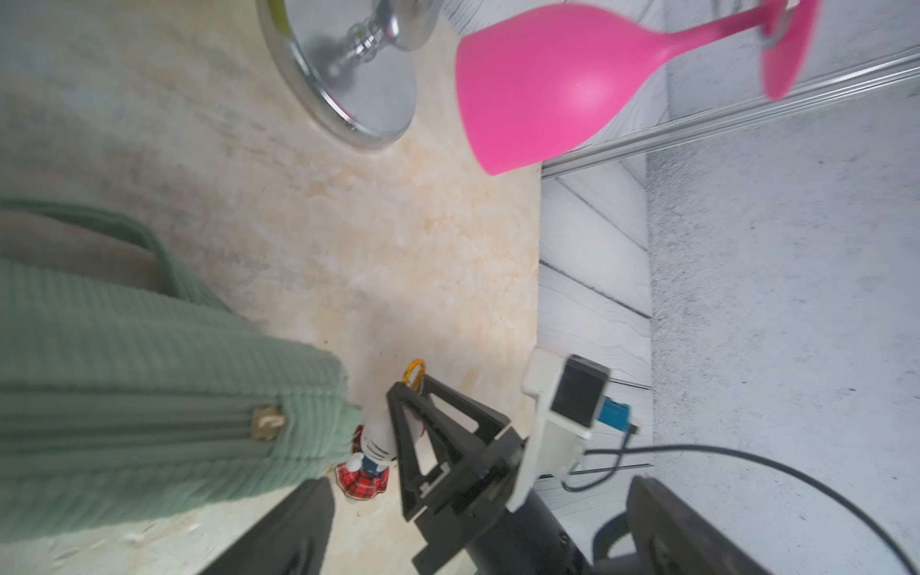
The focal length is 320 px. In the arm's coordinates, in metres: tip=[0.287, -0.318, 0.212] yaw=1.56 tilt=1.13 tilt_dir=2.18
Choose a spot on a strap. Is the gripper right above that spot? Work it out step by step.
Strap: at (113, 224)
Spot straight below the gripper: (189, 409)
Offset right in the image ≈ -0.039 m
Offset up in the image ≈ 0.096 m
Image right, in the arm's axes = (cos(yaw), sin(yaw)) = (cos(1.56), sin(1.56)) = (0.011, 1.000)
Image up, in the arm's axes = (-sin(yaw), cos(yaw)) = (-1.000, 0.011)
Move = offset right · image right + offset up · image up = -0.039 · (0.011, 1.000) + 0.096 · (-1.000, 0.011) = (-0.096, -0.038) m
New position = tip + move = (0.287, -0.318) + (-0.096, -0.038) = (0.191, -0.356) m
Distance to move = √((-0.096)² + (-0.038)²) = 0.103 m
Lined up (within 0.02 m)? 0.103 ≥ 0.02, so no
